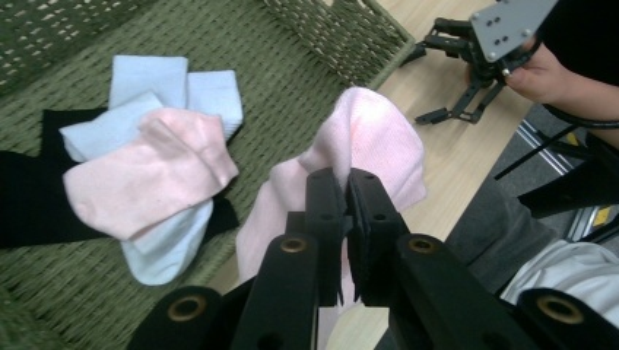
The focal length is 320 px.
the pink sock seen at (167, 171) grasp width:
7.4 cm
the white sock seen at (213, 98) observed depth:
33.3 cm
